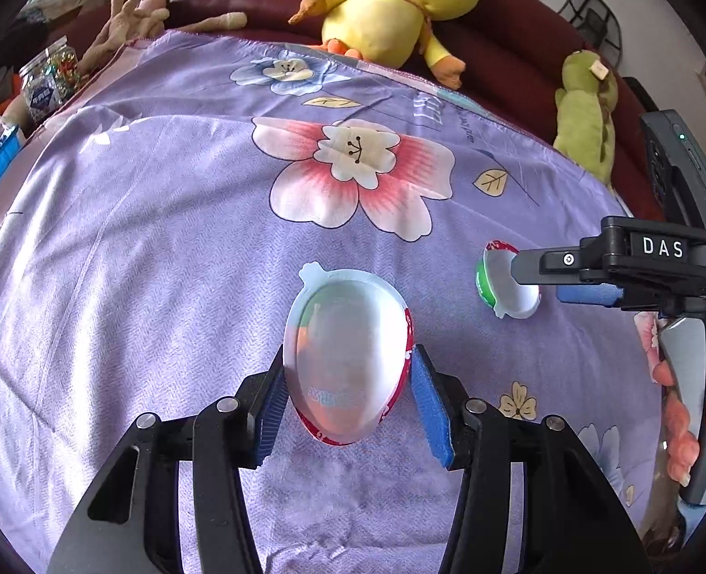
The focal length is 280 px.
[INFO] the point at (519, 331) to the point at (223, 344) straight line (cm): 19.4
[INFO] depth of the point at (532, 440) (cm): 5.9
[INFO] larger camera distance the point at (393, 448) or the point at (575, 340): point at (575, 340)
[INFO] measured depth of the point at (412, 52) (cm): 46.9
